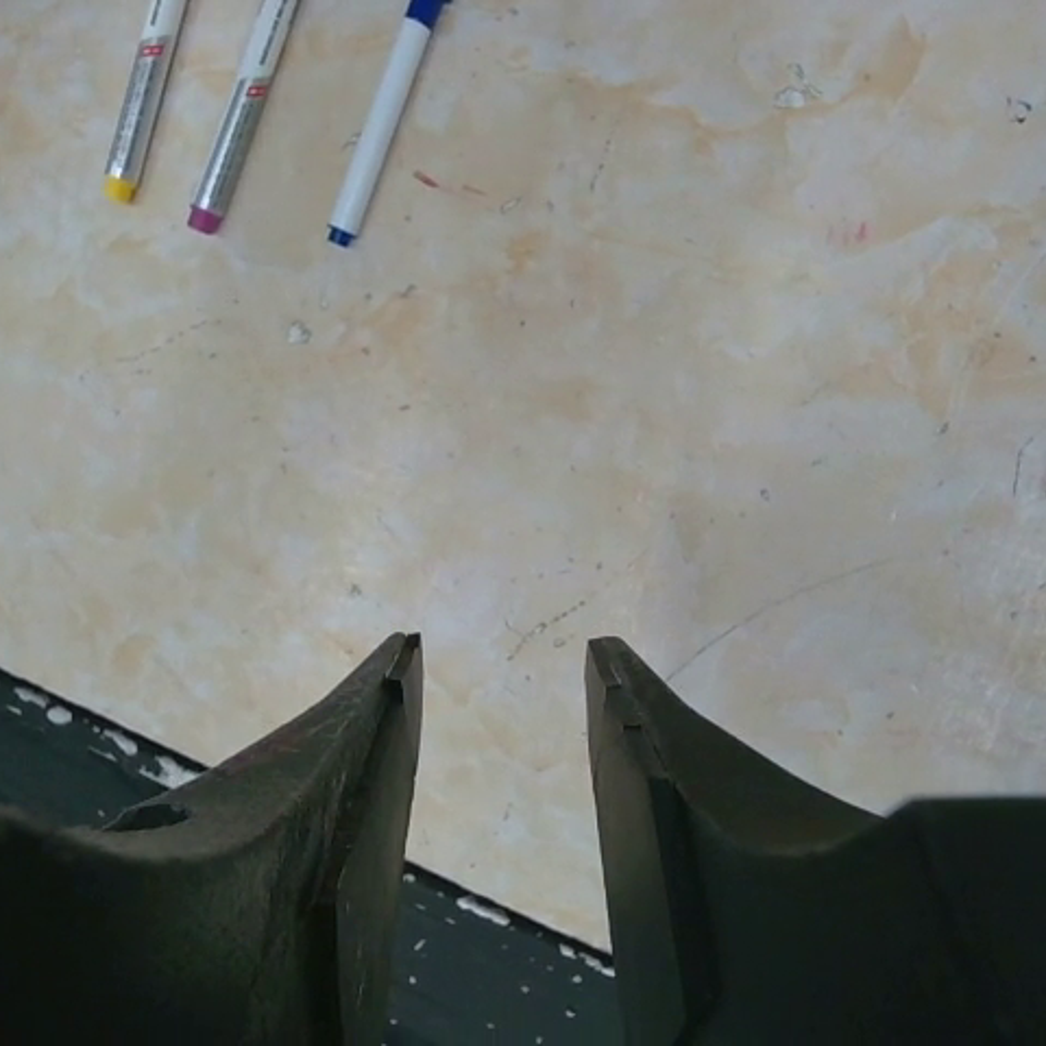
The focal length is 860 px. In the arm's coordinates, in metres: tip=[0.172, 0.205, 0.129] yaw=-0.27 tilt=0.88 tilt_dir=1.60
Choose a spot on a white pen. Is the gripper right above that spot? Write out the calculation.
White pen: at (393, 88)
Spot straight below the gripper: (640, 582)
Error right in the picture ≈ -0.077 m
Error up in the picture ≈ 0.153 m
Picture right, in the arm's axes = (cos(yaw), sin(yaw)) = (cos(-0.27), sin(-0.27)) = (0.964, -0.267)
Picture up, in the arm's axes = (-sin(yaw), cos(yaw)) = (0.267, 0.964)
Move = error right · picture right + error up · picture up = -0.077 · (0.964, -0.267) + 0.153 · (0.267, 0.964) = (-0.033, 0.168) m
Target = tip + move = (0.172, 0.205) + (-0.033, 0.168) = (0.139, 0.373) m
Distance to move = √((-0.033)² + 0.168²) = 0.171 m
Lined up (within 0.02 m)? 0.171 ≥ 0.02, so no
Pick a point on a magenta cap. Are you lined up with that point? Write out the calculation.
Magenta cap: at (205, 223)
Spot straight below the gripper: (640, 582)
Error right in the picture ≈ -0.149 m
Error up in the picture ≈ 0.119 m
Picture right, in the arm's axes = (cos(yaw), sin(yaw)) = (cos(-0.27), sin(-0.27)) = (0.964, -0.267)
Picture up, in the arm's axes = (-sin(yaw), cos(yaw)) = (0.267, 0.964)
Move = error right · picture right + error up · picture up = -0.149 · (0.964, -0.267) + 0.119 · (0.267, 0.964) = (-0.112, 0.154) m
Target = tip + move = (0.172, 0.205) + (-0.112, 0.154) = (0.060, 0.359) m
Distance to move = √((-0.112)² + 0.154²) = 0.190 m
Lined up (within 0.02 m)? 0.190 ≥ 0.02, so no
